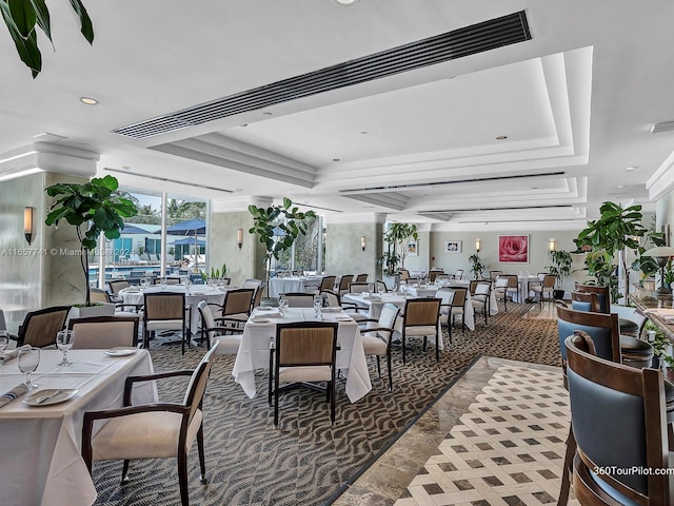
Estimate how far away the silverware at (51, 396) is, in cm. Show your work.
Endpoints: (36, 402), (62, 390)
Physical size ~ 13.9 cm
Apparent size = sqrt((62 - 36)**2 + (402 - 390)**2) = 29 px
Focal length ~ 410 px
Depth = focal length * physical size / apparent size = 410 * 13.9 / 29 = 196.5 cm
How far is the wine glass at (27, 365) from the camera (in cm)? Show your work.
Endpoints: (33, 347), (28, 390)
Physical size ~ 22.7 cm
Apparent size = sqrt((33 - 28)**2 + (390 - 347)**2) = 43 px
Depth = focal length * physical size / apparent size = 410 * 22.7 / 43 = 216.4 cm
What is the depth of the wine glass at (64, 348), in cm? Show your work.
Endpoints: (65, 329), (62, 366)
Physical size ~ 22.2 cm
Apparent size = sqrt((65 - 62)**2 + (366 - 329)**2) = 37 px
Depth = focal length * physical size / apparent size = 410 * 22.2 / 37 = 246.0 cm
